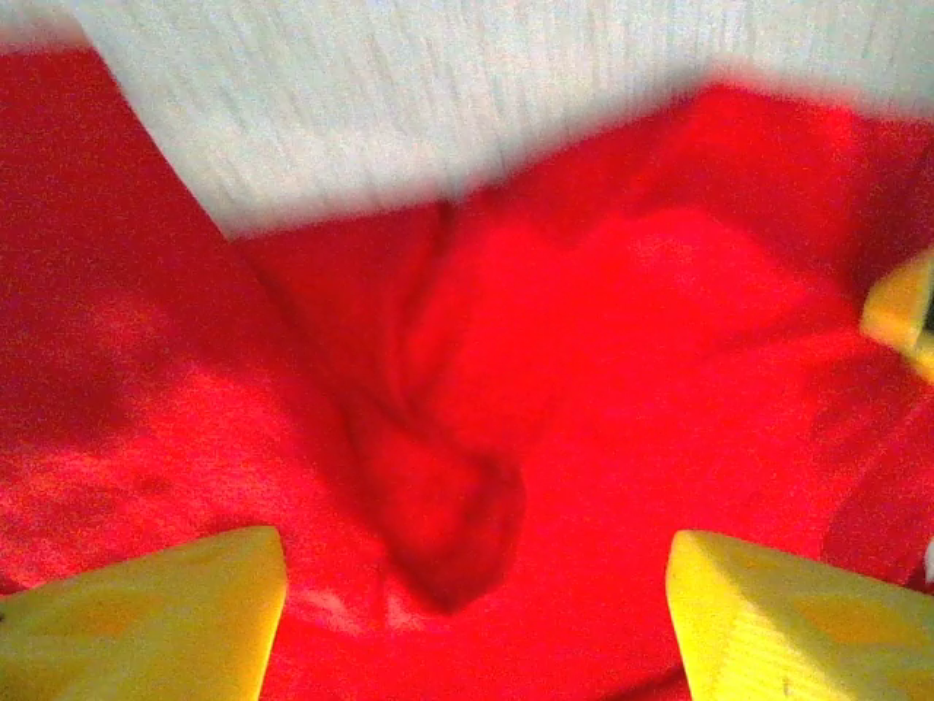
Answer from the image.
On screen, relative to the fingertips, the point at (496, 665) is lower.
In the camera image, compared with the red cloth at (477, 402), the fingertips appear lower.
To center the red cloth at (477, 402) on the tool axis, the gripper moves 0.1 centimeters to the right and 2.2 centimeters down.
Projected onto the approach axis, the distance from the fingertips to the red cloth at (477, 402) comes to 8.3 centimeters.
